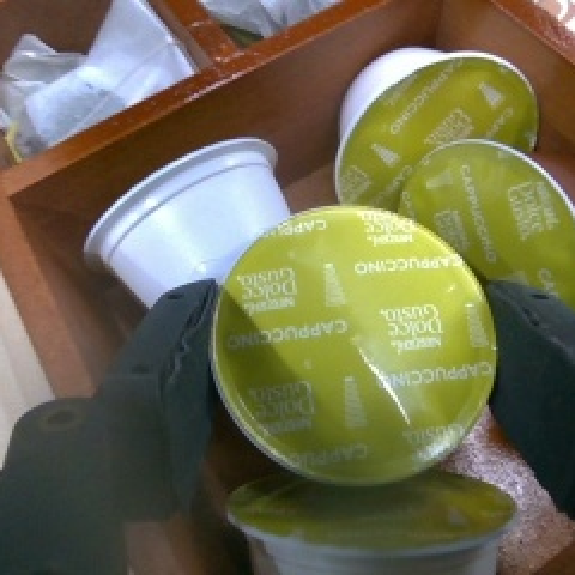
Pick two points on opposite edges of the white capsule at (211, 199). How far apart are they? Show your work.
True span ≈ 4.5 cm
Endpoints: (126, 282), (269, 144)
Apparent span = √((269 - 126)² + (282 - 144)²) = 199 px
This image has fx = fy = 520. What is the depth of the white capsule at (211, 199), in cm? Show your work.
Depth = focal length · true span / apparent span = 520 · 4.5 / 199 = 11.8 cm
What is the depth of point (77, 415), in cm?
6.4
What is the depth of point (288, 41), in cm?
12.2
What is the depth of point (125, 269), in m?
0.110
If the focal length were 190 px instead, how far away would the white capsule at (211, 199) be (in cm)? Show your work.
Depth = focal length · true span / apparent span = 190 · 4.5 / 199 = 4.3 cm
